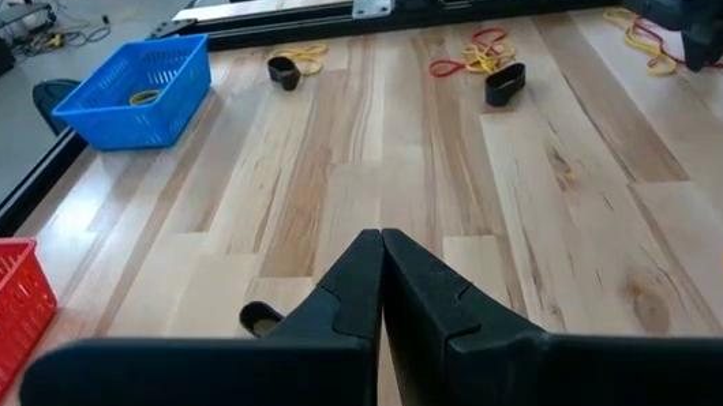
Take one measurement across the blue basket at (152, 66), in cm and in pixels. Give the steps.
Actual size ≈ 14.8 cm
Edge pixels: (60, 102), (208, 88)
Size in pixels = √((208 - 60)² + (102 - 88)²) = 149 px
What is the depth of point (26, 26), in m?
3.514
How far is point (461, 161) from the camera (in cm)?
36.1
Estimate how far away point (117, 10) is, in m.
3.630
